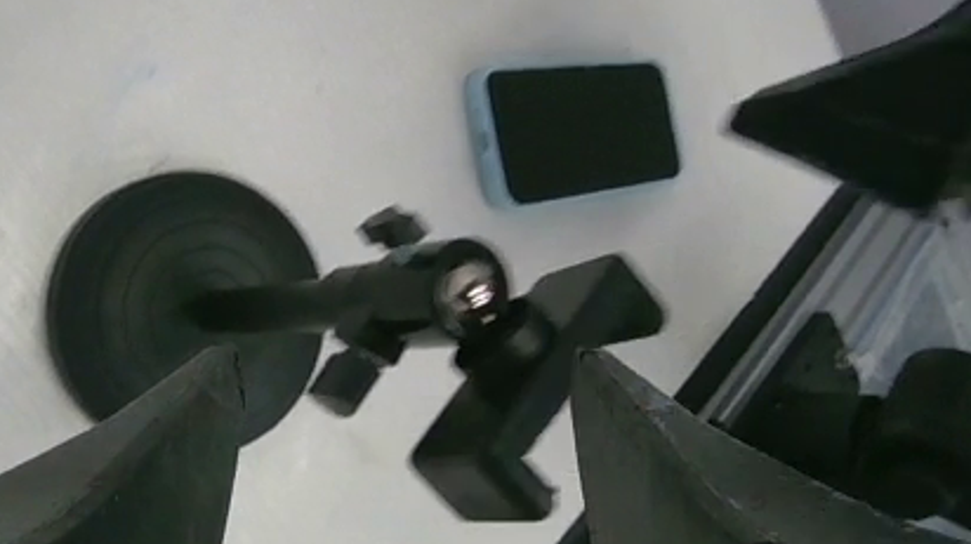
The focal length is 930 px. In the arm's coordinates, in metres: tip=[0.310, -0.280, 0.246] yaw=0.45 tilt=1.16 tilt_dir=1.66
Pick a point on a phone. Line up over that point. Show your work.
Phone: at (580, 128)
Where the gripper would land: (18, 381)
Offset right in the image: about 0.274 m
Offset up in the image: about 0.135 m
Image right, in the arm's axes = (cos(yaw), sin(yaw)) = (cos(0.45), sin(0.45)) = (0.900, 0.435)
Image up, in the arm's axes = (-sin(yaw), cos(yaw)) = (-0.435, 0.900)
Move = offset right * image right + offset up * image up = 0.274 * (0.900, 0.435) + 0.135 * (-0.435, 0.900) = (0.188, 0.241) m
New position = tip + move = (0.310, -0.280) + (0.188, 0.241) = (0.498, -0.039) m
Length of the move = sqrt(0.188^2 + 0.241^2) = 0.306 m
Lined up to begin with (within 0.02 m)? 0.306 >= 0.02, so no
